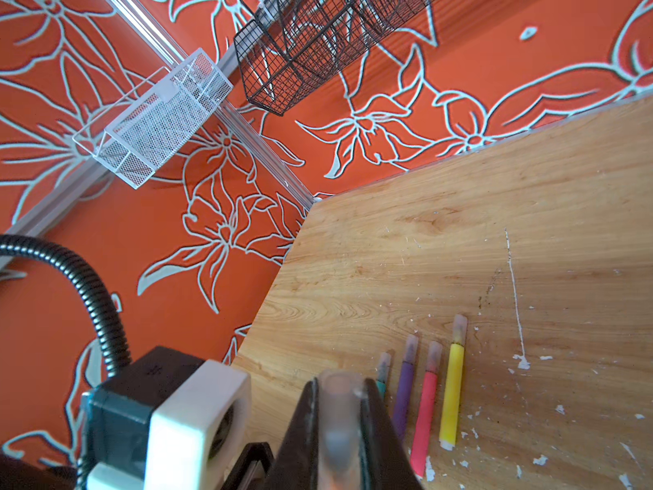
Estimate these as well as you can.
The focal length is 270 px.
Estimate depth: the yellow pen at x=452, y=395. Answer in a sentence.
I'd say 29.4 cm.
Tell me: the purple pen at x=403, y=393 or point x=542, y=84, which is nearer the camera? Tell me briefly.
The purple pen at x=403, y=393, I think.
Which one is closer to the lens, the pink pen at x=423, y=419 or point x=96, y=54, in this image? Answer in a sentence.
The nearer one is the pink pen at x=423, y=419.
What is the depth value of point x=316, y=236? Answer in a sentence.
That's 72.1 cm.
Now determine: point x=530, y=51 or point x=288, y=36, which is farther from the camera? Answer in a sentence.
It's point x=288, y=36.
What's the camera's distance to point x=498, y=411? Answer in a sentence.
I'd say 26.8 cm.
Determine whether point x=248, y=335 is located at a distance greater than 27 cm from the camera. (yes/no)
Yes
